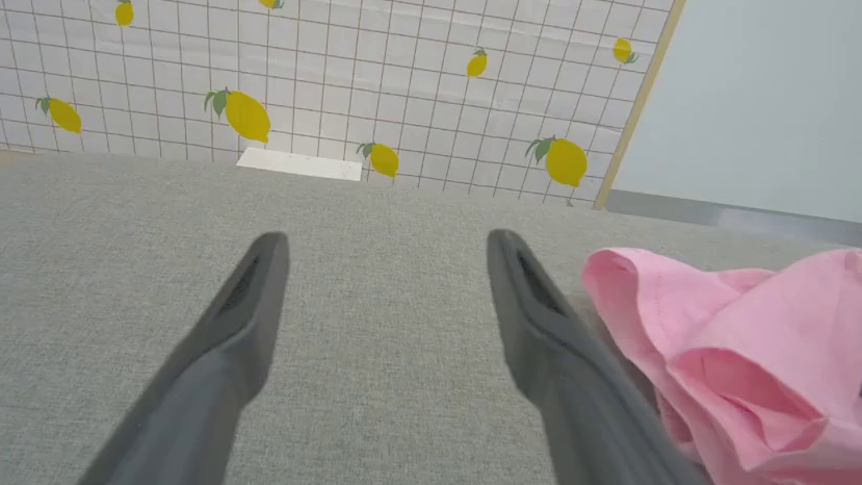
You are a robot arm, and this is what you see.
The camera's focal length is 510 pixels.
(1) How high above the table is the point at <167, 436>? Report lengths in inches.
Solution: It's 5.3 inches up.
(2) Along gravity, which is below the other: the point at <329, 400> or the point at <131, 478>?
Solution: It's the point at <329, 400>.
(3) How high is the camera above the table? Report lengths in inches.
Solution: The camera is at 7.7 inches.
